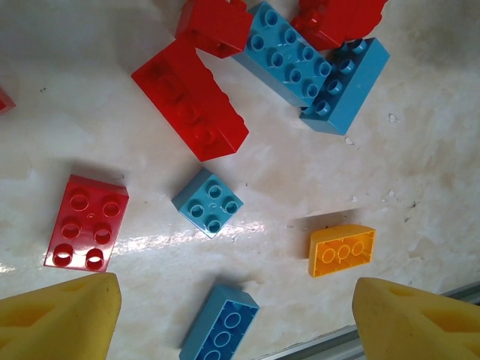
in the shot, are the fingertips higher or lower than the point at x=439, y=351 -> Higher.
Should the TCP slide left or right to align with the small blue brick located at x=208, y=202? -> left
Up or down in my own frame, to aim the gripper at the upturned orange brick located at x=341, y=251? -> down
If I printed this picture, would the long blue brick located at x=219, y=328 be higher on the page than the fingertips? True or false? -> False.
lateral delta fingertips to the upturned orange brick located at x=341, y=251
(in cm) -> right 8.7
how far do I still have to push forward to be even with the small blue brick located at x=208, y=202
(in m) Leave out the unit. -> 0.090
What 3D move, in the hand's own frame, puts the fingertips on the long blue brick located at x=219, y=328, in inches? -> left 0.5, down 4.6 and forward 3.0
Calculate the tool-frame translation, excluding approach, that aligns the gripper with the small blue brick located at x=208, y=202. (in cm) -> left 1.8 and down 2.0
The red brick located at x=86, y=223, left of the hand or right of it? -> left
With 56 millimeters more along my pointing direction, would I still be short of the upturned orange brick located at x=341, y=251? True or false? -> True.
